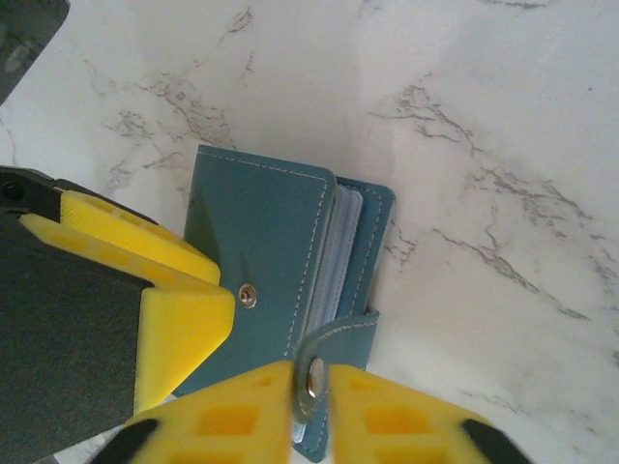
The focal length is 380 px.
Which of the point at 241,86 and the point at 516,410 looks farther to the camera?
the point at 241,86

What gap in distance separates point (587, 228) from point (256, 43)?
13.6 cm

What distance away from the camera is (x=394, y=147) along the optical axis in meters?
0.129

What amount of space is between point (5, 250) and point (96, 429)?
4.8cm

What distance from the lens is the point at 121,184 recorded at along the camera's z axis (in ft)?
0.665

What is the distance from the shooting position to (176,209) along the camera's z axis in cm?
18.2

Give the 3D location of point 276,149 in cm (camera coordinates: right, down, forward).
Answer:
(-1.3, -3.4, 15.3)

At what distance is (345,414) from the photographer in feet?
0.216

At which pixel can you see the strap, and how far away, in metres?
(334, 343), 0.112 metres

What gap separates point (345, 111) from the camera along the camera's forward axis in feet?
0.451

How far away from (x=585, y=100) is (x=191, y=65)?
155 millimetres

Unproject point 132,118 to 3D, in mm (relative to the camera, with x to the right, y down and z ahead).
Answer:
(-92, -61, 198)

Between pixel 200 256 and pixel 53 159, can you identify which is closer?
pixel 200 256

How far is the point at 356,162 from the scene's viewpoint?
0.444 feet

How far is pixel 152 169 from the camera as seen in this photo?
0.190 m

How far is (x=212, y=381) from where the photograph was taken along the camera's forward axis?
15.3cm

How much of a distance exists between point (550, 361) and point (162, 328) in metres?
0.106

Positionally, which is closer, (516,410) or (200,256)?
(516,410)
